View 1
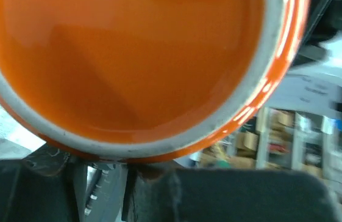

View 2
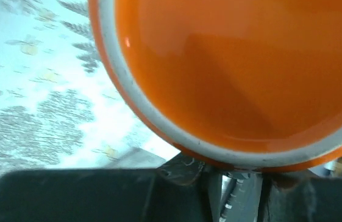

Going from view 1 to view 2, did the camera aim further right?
No.

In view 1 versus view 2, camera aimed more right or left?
Right.

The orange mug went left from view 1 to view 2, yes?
No.

